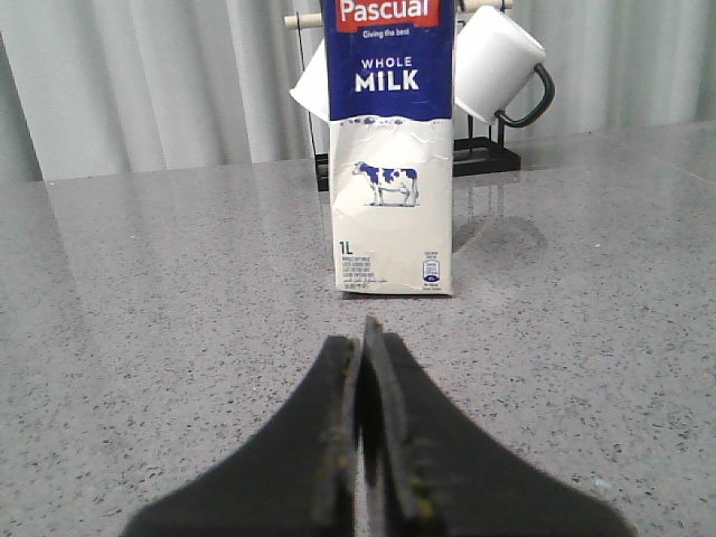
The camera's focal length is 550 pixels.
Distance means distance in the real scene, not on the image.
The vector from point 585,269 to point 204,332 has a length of 0.247 m.
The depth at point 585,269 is 0.365 m.
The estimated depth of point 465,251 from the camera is 0.411 m.
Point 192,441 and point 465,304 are 0.172 m apart.
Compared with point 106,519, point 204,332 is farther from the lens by 0.123 m.
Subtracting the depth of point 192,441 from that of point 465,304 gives 0.092 m.
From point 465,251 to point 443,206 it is 0.101 m.
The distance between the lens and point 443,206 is 0.319 m.
